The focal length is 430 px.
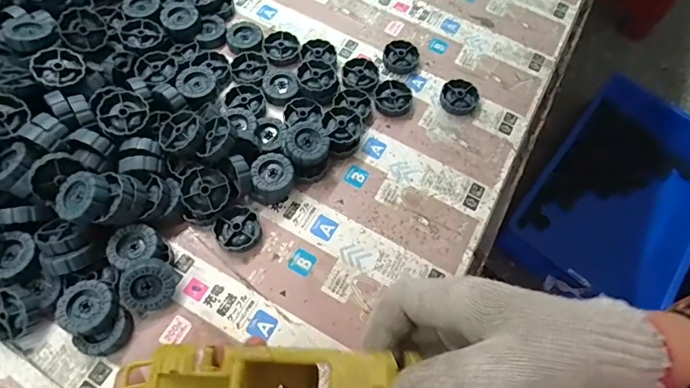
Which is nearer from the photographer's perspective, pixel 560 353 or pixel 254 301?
pixel 560 353

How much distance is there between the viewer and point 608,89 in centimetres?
109.7

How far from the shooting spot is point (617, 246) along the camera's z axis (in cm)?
107.7

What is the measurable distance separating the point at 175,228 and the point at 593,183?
1.089 m

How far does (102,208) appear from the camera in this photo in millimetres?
331

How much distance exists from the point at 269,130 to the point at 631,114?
1112 mm

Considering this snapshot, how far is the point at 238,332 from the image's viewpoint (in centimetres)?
34.2

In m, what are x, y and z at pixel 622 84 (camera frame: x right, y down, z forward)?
(0.715, -0.283, 1.068)

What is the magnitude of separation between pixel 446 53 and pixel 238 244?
0.303 meters

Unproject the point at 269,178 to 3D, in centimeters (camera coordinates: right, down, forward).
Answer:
(-6.6, -1.4, 37.7)

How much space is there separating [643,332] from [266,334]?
0.255 metres

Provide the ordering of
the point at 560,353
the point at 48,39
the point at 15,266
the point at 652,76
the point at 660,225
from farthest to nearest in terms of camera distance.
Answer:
the point at 652,76 > the point at 660,225 > the point at 48,39 > the point at 15,266 > the point at 560,353

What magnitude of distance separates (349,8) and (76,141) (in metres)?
0.316

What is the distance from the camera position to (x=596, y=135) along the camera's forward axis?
1.089 m

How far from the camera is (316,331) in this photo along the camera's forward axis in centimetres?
34.4

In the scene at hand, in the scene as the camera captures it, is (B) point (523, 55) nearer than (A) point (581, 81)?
Yes

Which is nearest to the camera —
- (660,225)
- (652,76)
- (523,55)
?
(523,55)

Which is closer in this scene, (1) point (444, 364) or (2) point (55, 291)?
(1) point (444, 364)

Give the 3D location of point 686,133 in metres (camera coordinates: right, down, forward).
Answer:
(0.870, -0.153, 1.053)

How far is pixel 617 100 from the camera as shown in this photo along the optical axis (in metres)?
1.106

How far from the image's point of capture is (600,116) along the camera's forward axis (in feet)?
3.495

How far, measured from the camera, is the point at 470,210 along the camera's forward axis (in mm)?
395

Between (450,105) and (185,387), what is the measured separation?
1.104ft
